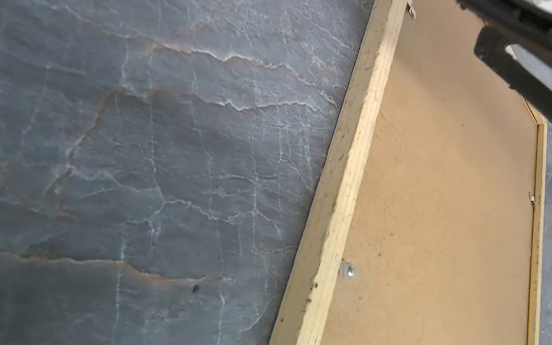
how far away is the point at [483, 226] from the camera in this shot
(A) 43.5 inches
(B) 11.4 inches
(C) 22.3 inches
B
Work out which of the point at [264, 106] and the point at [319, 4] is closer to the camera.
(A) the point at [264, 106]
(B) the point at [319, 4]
A
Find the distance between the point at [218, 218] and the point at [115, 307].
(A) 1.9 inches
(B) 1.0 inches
A
